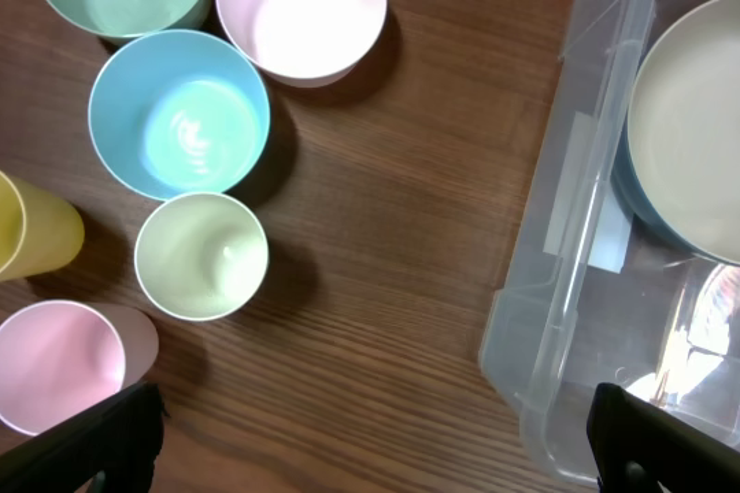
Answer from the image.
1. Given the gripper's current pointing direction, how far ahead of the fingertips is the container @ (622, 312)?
23.8 centimetres.
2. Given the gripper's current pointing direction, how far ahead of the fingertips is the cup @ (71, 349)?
17.8 centimetres.
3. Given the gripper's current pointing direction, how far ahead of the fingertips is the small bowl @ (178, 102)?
28.7 centimetres.
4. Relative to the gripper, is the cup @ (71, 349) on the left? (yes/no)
Yes.
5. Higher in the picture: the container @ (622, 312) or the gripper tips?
The container @ (622, 312).
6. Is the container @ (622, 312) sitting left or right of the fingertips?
Right.
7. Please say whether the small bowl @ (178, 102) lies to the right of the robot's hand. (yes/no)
No.
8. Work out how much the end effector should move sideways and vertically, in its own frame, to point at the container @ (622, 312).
20.4 centimetres right, 14.0 centimetres down.
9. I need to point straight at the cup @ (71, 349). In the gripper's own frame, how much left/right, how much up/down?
21.8 centimetres left, 13.1 centimetres down.
